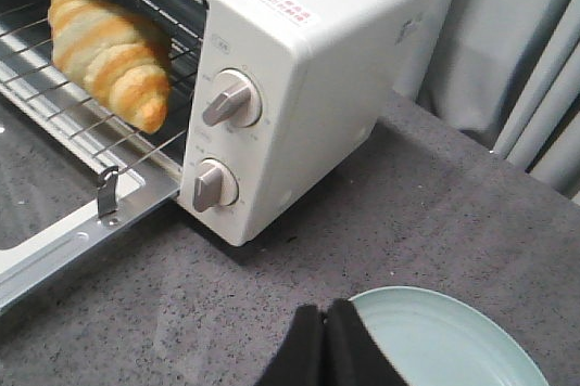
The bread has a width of 0.066 m.
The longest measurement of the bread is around 0.111 m.
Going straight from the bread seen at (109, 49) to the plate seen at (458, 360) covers 0.346 m.
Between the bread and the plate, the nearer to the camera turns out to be the bread.
